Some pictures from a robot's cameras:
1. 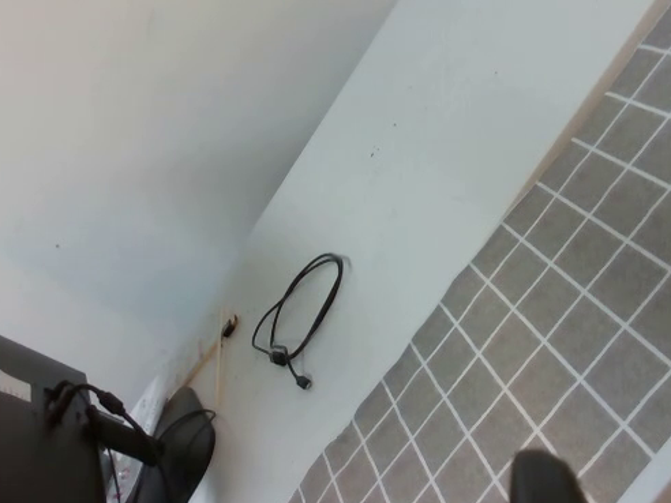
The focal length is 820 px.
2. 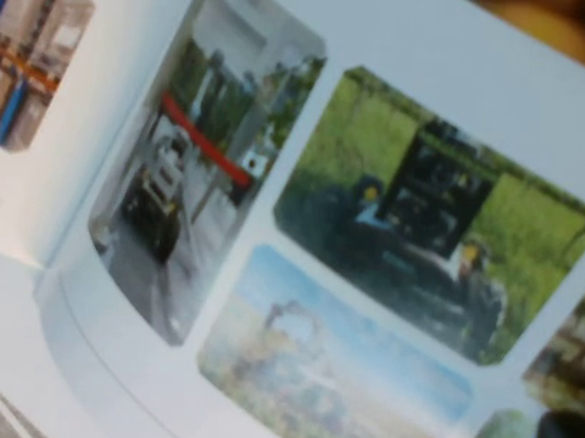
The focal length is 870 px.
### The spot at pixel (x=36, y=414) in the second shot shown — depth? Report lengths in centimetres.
22.3

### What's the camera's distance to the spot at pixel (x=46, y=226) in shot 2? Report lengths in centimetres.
19.8

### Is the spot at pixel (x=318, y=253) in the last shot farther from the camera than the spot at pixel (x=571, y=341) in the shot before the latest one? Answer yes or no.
no

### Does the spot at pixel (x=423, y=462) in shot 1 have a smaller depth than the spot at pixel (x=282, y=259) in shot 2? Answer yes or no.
no

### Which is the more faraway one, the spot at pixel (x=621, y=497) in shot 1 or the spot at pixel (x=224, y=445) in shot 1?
spot at pixel (x=224, y=445) in shot 1

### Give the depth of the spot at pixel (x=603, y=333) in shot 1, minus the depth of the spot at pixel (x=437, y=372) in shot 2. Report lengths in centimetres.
33.1

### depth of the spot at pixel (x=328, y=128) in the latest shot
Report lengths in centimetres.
12.7

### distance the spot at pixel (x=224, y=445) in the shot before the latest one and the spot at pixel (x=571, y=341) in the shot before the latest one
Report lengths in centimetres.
46.6

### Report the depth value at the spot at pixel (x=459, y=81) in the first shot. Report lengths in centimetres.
79.0

